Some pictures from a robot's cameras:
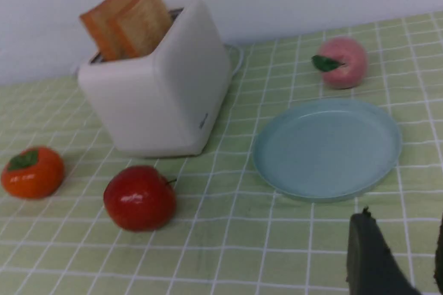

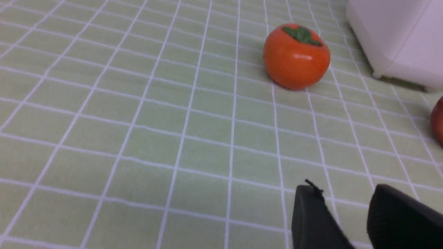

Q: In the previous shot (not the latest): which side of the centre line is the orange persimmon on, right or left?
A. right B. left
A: B
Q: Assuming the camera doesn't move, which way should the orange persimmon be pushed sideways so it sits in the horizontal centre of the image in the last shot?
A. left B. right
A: A
